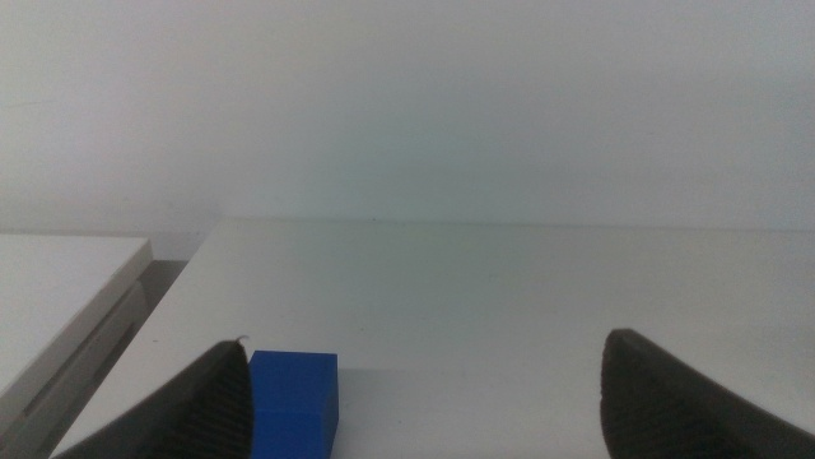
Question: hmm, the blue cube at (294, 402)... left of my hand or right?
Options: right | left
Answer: left

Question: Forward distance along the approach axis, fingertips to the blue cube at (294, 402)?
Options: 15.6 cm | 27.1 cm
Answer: 15.6 cm

